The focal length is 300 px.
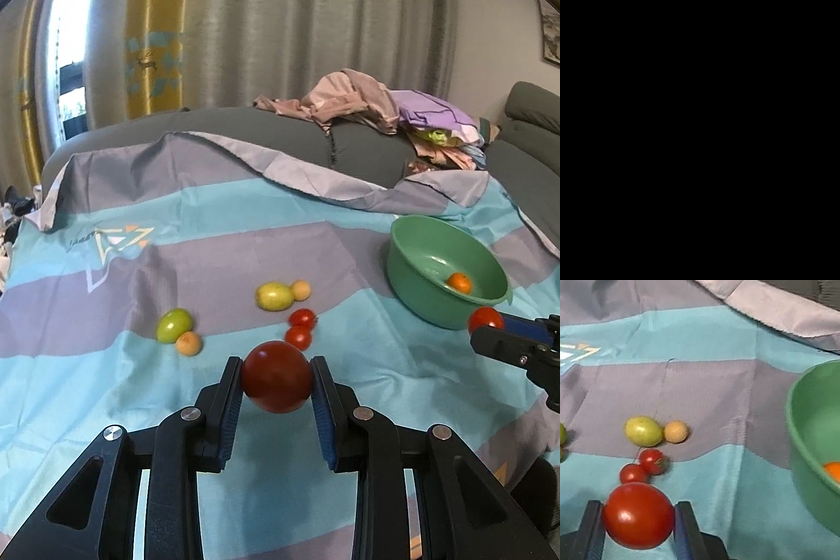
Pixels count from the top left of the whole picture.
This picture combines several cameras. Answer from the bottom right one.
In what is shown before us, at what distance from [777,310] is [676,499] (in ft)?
1.361

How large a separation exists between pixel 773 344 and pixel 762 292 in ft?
0.391

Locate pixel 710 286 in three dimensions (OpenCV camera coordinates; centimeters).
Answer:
(3.1, -26.7, 56.6)

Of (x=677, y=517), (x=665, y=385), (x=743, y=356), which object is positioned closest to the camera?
(x=677, y=517)

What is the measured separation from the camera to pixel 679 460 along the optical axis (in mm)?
326

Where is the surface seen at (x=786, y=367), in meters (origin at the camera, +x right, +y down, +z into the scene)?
(0.126, -0.076, 0.420)

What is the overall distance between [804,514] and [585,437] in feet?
0.913

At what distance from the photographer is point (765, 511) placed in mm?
264

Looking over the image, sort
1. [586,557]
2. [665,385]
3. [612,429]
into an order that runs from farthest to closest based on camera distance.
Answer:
[665,385], [612,429], [586,557]

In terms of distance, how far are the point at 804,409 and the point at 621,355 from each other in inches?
13.74

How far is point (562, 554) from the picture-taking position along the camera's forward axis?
0.263 ft

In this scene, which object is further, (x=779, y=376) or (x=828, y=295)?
(x=828, y=295)

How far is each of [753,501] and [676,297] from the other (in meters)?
0.490

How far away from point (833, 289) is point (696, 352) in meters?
0.333

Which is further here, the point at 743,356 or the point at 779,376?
the point at 743,356

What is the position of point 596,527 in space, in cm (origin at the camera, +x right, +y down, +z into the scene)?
(-3.6, 3.8, 9.8)

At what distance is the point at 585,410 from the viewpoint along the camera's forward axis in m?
0.411

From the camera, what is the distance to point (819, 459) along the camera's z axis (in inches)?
12.02

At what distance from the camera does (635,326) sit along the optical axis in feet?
2.044

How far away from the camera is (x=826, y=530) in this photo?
24.3cm

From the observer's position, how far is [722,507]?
24.2 centimetres

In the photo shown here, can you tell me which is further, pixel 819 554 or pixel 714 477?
pixel 714 477

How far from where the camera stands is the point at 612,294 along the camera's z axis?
2.076 feet
